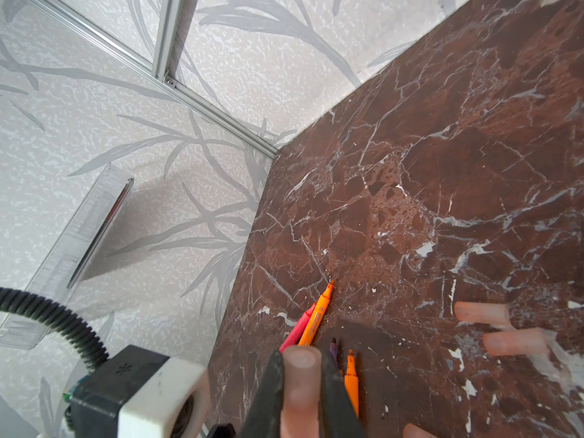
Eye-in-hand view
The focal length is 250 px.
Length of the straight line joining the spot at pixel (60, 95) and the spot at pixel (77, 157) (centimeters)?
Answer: Just about 14.4 centimeters.
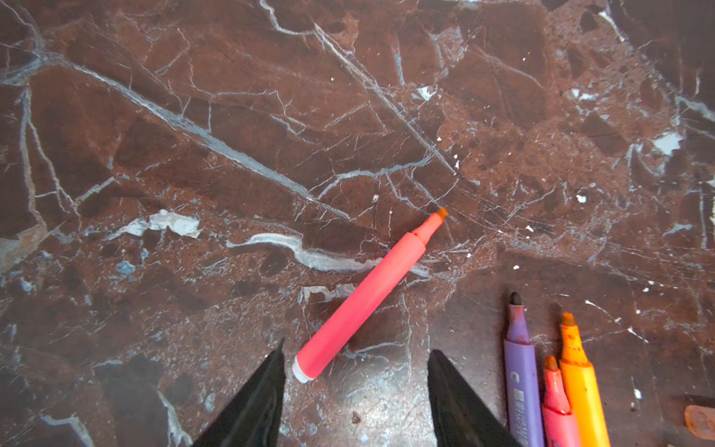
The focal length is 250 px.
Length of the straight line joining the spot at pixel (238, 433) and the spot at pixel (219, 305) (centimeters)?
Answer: Just about 10.4 centimeters.
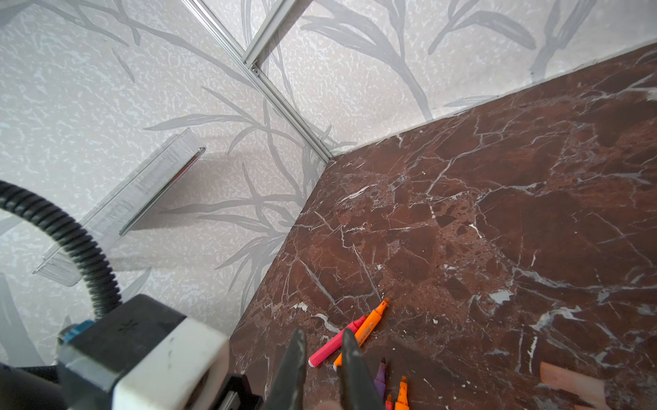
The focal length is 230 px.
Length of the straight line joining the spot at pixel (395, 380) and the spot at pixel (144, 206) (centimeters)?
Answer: Just about 53.0 centimeters.
